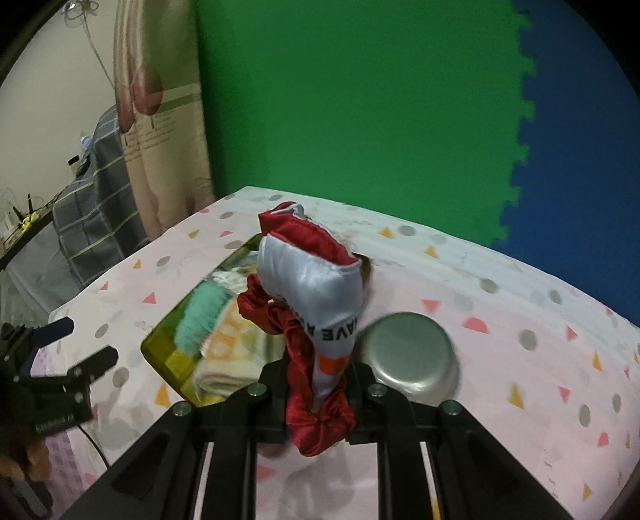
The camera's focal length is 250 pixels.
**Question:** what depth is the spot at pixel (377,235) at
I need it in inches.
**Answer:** 15.9 in

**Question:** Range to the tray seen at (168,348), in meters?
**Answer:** 0.248 m

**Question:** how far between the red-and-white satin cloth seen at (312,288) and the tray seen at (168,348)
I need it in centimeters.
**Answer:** 26.5 cm

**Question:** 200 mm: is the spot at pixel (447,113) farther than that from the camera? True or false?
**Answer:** true

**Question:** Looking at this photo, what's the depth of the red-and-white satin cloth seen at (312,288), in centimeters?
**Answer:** 6.7 cm

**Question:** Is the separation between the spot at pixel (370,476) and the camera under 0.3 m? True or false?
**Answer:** true

